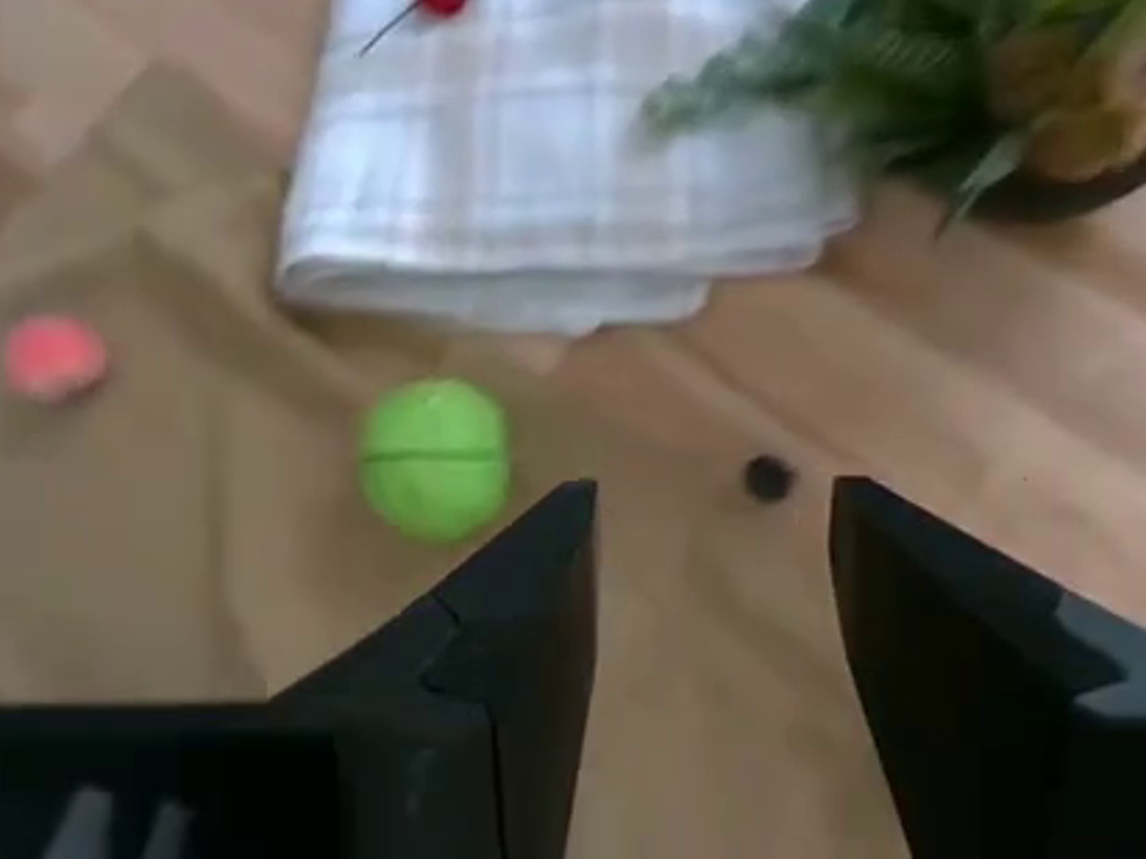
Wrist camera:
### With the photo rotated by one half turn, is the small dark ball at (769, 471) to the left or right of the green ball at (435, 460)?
left

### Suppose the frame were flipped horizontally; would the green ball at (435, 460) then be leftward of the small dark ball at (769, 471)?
no

